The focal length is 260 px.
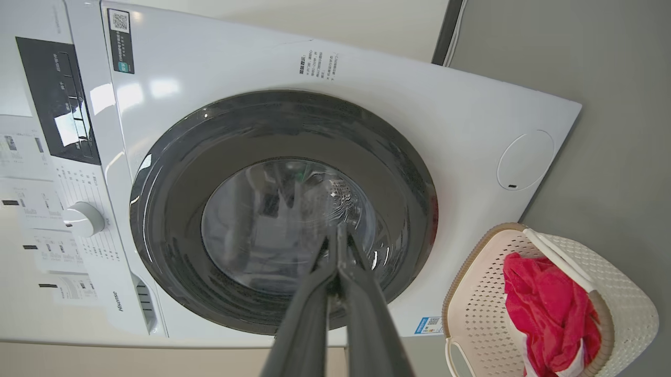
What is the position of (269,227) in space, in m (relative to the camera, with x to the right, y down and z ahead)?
(-0.118, 0.069, 0.452)

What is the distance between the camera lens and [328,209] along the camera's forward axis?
0.450 metres

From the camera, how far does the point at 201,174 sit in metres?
0.327

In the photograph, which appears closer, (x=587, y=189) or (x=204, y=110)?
(x=204, y=110)

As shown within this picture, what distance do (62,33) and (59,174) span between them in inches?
7.82

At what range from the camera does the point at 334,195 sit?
0.435 meters

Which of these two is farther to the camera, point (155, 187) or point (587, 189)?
point (587, 189)

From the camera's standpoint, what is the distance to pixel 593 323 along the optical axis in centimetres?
30.6

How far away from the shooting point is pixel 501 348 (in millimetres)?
472

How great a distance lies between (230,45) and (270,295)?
0.423 m

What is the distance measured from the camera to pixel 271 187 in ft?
1.352

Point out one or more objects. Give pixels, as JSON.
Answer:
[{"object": "basket", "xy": [623, 298]}]

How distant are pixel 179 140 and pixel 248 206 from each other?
159 mm

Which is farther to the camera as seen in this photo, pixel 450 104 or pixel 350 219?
pixel 350 219

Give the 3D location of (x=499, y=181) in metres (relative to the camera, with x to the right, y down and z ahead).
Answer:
(0.275, -0.012, 0.420)

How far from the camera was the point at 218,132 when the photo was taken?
293mm

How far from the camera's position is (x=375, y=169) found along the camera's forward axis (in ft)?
1.125

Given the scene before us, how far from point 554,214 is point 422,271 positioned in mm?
259
